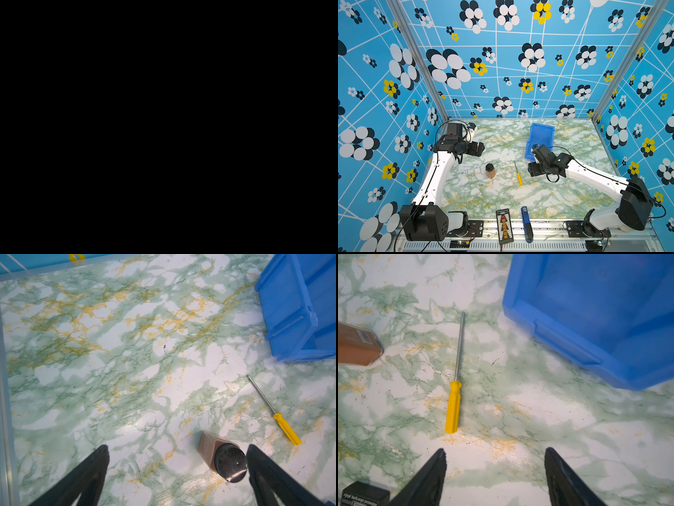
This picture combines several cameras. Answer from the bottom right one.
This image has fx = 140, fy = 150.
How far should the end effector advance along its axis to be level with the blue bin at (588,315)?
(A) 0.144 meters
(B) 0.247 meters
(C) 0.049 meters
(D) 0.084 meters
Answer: (A)
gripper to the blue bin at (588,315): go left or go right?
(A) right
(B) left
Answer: (A)
